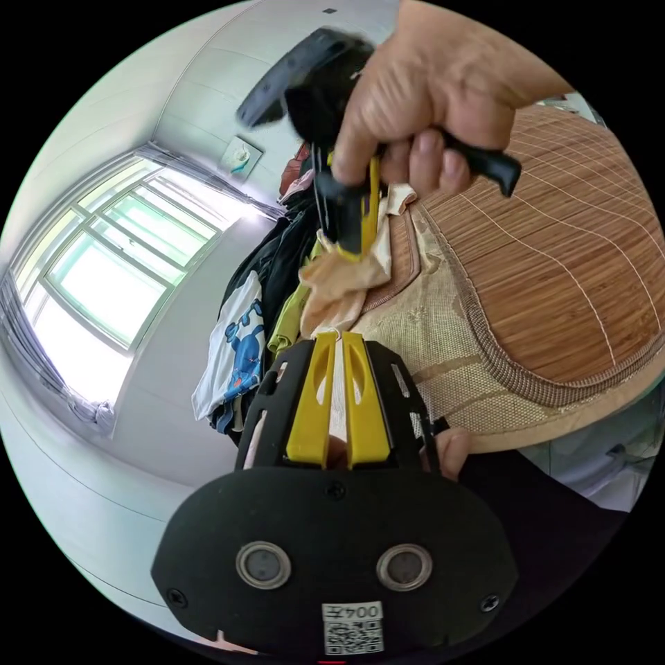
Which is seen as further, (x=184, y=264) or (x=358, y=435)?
(x=184, y=264)

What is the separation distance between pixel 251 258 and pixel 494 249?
90.3 cm

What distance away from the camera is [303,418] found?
0.072 m

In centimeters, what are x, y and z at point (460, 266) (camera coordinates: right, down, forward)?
(15.0, -8.8, 19.5)

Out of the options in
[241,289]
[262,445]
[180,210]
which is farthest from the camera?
[180,210]

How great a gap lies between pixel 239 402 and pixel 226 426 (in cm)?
7.0

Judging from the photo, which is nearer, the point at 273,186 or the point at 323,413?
the point at 323,413

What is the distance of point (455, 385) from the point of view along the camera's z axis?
12.0cm

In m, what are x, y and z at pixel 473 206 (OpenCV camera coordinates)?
(0.223, -0.213, 0.221)

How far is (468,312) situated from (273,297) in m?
0.483

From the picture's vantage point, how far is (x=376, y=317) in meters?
0.248

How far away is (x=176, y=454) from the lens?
3.540 ft

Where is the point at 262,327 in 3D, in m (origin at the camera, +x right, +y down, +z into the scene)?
(-0.187, -0.034, 0.486)

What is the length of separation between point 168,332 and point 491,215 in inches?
77.68

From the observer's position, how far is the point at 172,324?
4.397 ft

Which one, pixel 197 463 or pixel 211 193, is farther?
pixel 211 193

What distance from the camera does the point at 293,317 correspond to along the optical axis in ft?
1.314

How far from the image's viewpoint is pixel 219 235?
1.843 metres

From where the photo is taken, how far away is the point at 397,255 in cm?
32.2

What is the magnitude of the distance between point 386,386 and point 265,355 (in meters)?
0.354

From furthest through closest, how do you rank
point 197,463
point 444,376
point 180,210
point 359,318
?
point 180,210
point 197,463
point 359,318
point 444,376

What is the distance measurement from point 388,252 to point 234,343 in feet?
1.462

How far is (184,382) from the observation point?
4.253 feet
